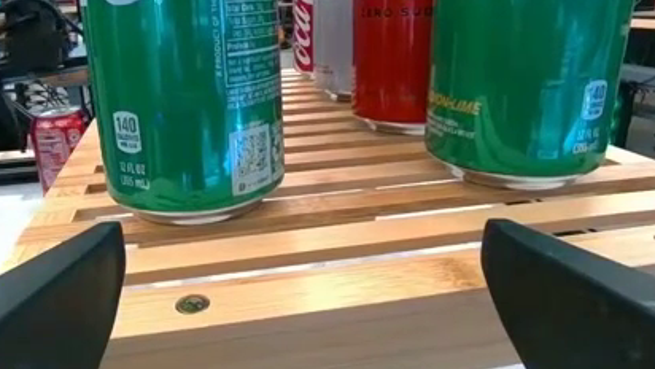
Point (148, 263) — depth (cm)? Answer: 15.2 centimetres
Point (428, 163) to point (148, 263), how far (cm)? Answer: 13.7 centimetres
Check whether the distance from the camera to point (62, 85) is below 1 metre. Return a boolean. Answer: True
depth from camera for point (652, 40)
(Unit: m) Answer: 3.682 metres
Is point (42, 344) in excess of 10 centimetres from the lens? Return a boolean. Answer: False
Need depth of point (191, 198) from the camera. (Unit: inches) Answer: 6.3 inches
